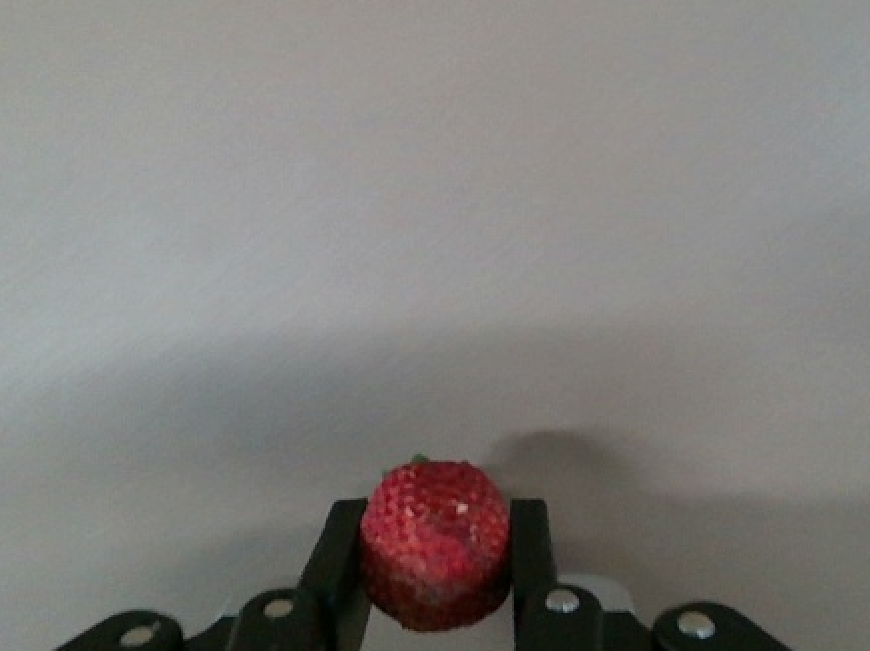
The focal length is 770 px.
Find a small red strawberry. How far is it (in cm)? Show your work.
Position in the image: (435, 520)
Opposite edges: (434, 460), (434, 630)
Apparent size = 630 - 460 = 170 px
True size ≈ 3.0 cm
Depth = focal length * true size / apparent size = 770 * 3.0 / 170 = 13.6 cm
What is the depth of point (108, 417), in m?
0.195
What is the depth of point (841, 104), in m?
0.152
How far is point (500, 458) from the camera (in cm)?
16.8
